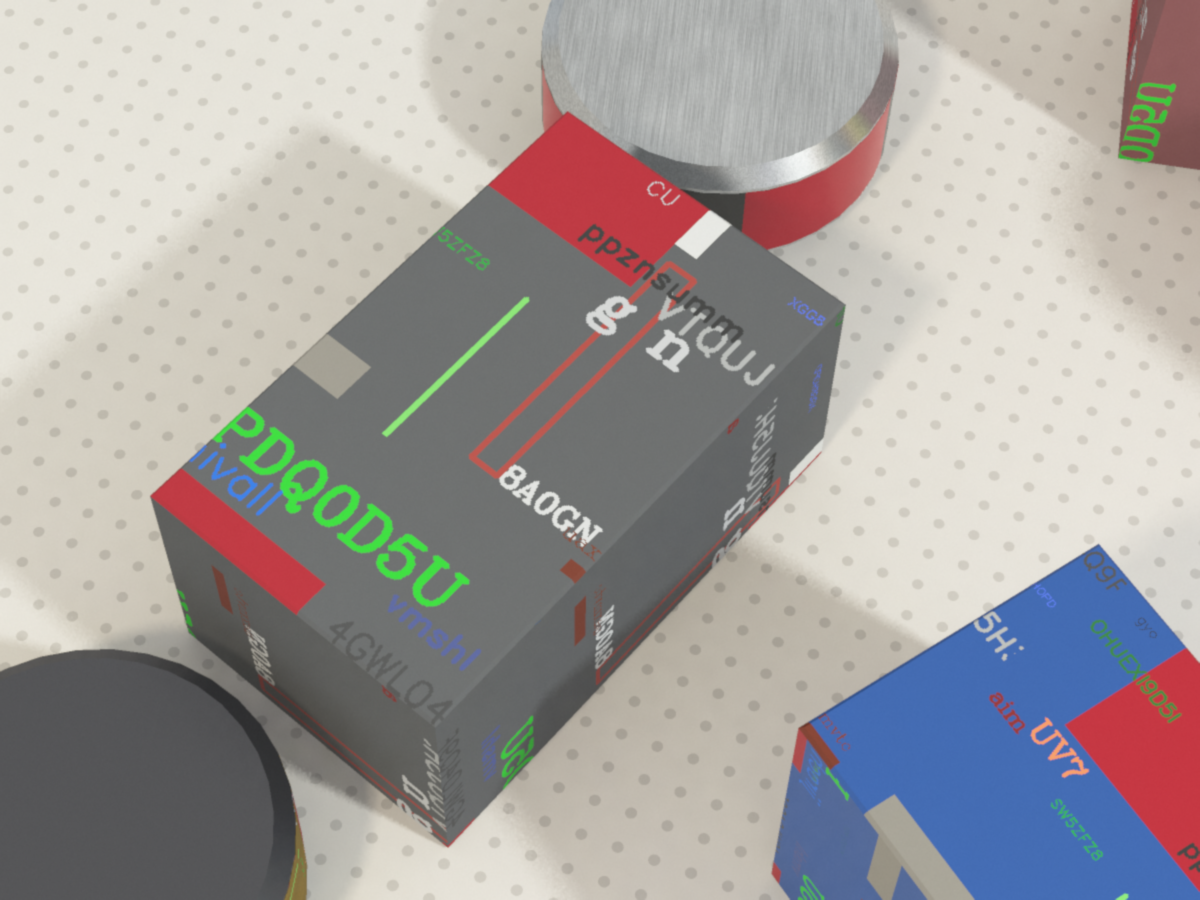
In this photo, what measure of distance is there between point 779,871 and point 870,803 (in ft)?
0.235

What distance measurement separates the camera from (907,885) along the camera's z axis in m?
0.476

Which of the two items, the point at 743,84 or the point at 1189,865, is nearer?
the point at 1189,865

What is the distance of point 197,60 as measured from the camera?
0.659m

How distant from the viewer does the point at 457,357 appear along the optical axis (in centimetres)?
54.1

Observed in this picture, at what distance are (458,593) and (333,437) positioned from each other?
0.044 metres

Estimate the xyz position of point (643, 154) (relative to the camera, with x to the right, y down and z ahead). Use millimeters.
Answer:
(10, -68, 604)

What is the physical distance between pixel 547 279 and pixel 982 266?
0.130m

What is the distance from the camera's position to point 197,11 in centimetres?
66.7

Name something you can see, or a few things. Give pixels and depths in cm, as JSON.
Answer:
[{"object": "box", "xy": [502, 471], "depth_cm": 52.7}]

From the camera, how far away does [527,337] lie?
0.543 meters

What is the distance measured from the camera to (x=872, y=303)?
2.049 ft

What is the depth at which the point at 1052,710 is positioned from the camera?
1.602 ft

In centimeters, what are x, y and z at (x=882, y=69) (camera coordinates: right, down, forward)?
(6.6, -8.9, 61.6)

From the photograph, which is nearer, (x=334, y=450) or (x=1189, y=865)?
(x=1189, y=865)

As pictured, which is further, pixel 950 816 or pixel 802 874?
pixel 802 874

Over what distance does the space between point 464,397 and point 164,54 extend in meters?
0.173

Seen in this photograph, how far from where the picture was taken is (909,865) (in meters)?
0.473
